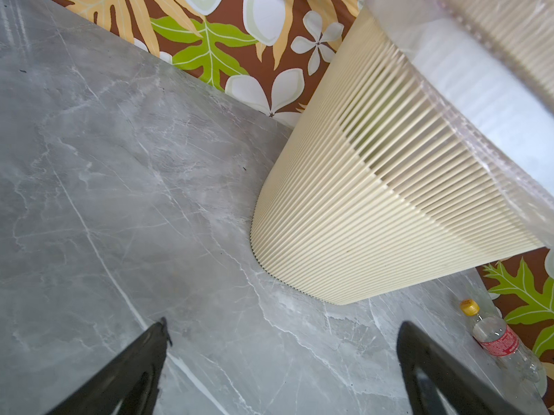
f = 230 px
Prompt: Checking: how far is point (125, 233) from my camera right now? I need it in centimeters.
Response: 25.2

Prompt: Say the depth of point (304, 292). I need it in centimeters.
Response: 32.5

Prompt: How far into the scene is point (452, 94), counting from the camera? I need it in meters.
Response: 0.120

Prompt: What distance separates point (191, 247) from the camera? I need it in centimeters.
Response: 27.9

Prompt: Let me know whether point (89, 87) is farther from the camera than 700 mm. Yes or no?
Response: no

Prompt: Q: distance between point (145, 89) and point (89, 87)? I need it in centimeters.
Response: 7.3

